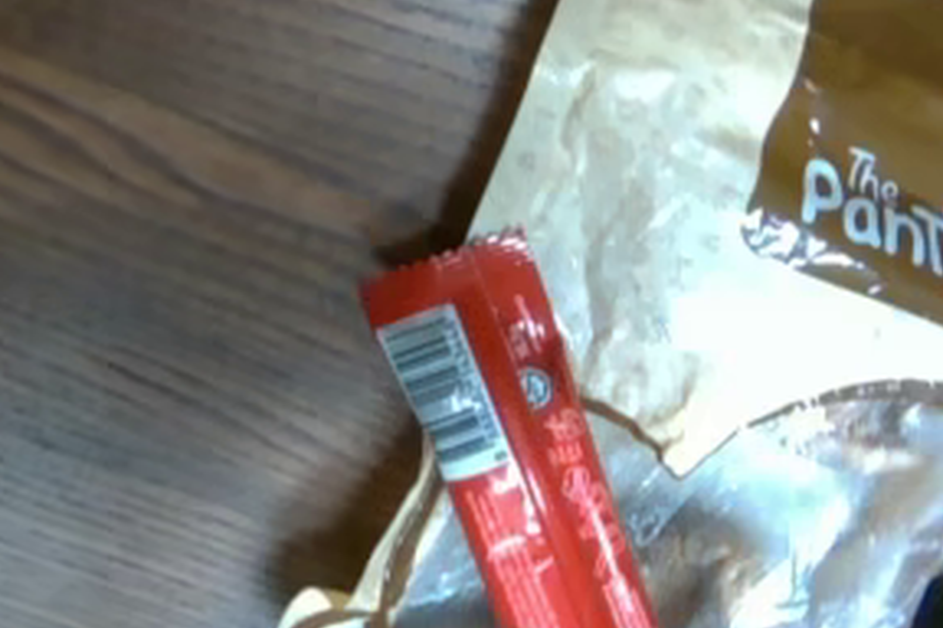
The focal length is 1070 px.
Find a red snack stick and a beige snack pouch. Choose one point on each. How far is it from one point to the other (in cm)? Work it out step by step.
Red snack stick: pixel (460, 309), depth: about 20.1 cm
Beige snack pouch: pixel (895, 237), depth: about 19.3 cm
Difference in the image plane: about 8.0 cm
Depth difference = 20.1 - 19.3 = 0.8 cm
Distance = sqrt(difference in the image plane^2 + depth difference^2) = sqrt(8.0^2 + 0.8^2) = 8.0 cm
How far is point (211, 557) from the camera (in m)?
0.24
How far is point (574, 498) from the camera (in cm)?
20.1
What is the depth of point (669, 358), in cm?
20.0
